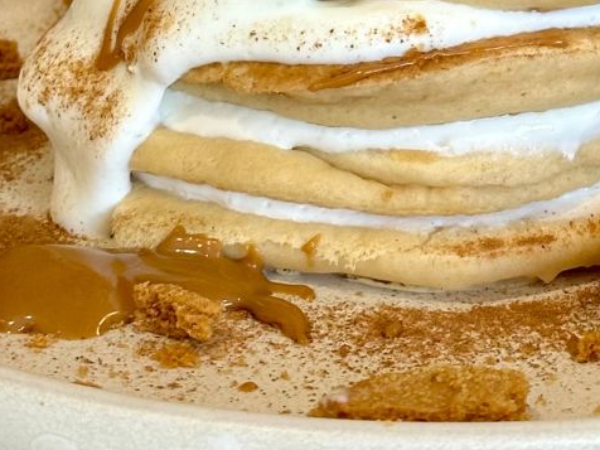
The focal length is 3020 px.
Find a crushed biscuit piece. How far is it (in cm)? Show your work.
Pixel: (432, 395)
Endpoints: (310, 414), (525, 392)
Apparent size = sqrt((525 - 310)^2 + (414 - 392)^2) = 216 px
Real size ≈ 2.8 cm
Distance = focal length * real size / apparent size = 3020 * 2.8 / 216 = 39.1 cm
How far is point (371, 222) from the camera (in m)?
0.433
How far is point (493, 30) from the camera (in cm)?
42.5
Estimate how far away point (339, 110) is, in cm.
42.5
